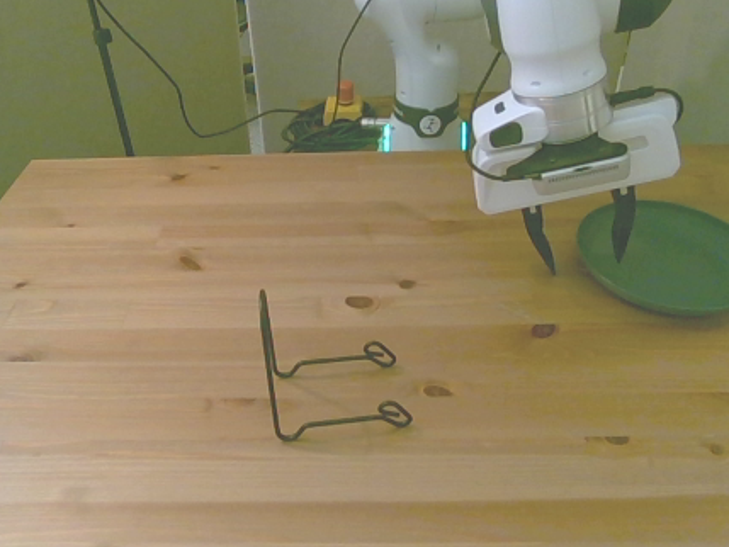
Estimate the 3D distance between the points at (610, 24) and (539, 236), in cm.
22.3
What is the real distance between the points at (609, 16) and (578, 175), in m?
0.154
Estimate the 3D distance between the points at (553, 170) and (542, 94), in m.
0.094
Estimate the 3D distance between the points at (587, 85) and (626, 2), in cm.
10.3
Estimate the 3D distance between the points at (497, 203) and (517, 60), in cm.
15.2
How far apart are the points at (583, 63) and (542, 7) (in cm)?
6.6
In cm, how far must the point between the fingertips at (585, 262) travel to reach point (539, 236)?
6.9
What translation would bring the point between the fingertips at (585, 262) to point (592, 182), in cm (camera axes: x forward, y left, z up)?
-7.0, 2.0, 8.6
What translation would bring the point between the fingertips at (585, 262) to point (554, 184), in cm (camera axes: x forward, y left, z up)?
-6.5, 5.5, 8.4
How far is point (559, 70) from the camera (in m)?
0.587
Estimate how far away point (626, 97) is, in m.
0.629
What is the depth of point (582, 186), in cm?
66.5
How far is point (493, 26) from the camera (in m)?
0.643
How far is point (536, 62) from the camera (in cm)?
58.9
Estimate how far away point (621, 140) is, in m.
0.640
